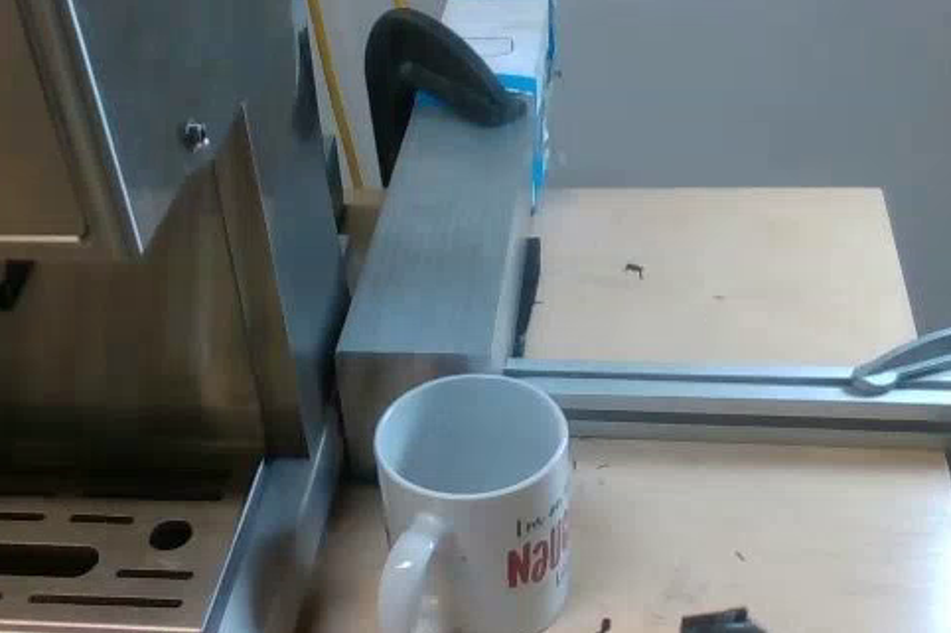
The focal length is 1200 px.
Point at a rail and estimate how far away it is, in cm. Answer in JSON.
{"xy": [746, 389], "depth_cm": 61.2}
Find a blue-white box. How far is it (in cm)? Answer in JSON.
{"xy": [506, 24], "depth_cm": 87.8}
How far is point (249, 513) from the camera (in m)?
0.536
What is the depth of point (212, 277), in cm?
51.0
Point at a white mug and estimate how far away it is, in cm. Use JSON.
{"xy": [474, 507], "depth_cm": 47.7}
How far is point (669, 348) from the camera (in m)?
0.695
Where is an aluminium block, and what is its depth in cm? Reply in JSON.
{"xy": [431, 261], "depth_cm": 63.6}
